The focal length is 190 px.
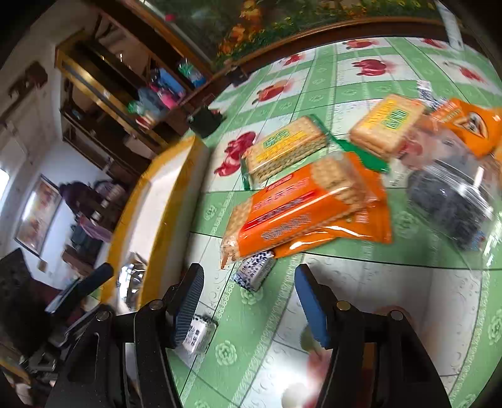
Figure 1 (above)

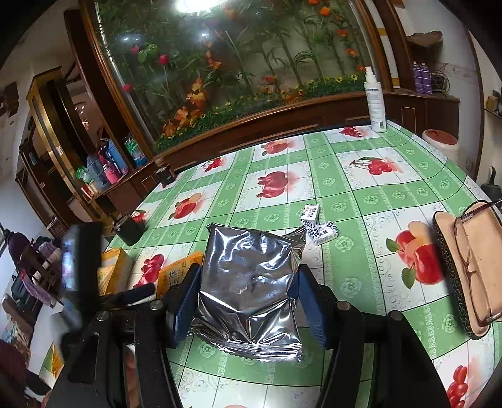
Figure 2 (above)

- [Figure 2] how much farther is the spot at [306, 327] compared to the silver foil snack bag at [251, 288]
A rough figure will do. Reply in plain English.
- About 2 inches.
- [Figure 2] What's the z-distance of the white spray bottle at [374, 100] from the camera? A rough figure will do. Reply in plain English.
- Around 13 inches.
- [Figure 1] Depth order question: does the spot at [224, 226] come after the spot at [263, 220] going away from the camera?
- yes
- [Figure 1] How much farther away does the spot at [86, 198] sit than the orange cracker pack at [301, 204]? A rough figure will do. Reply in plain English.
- Around 77 inches deeper.
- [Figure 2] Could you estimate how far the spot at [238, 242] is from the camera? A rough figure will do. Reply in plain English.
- Close to 5 inches.
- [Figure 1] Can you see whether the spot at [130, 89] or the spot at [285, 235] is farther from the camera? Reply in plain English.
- That's the spot at [130, 89].
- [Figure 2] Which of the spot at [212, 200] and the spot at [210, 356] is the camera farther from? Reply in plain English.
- That's the spot at [212, 200].
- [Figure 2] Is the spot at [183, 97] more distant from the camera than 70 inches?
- no
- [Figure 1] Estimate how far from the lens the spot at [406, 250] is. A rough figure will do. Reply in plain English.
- That's 4 inches.
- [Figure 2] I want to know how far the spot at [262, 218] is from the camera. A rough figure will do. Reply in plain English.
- Depth: 12 inches.
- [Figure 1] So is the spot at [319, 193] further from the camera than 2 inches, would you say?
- yes
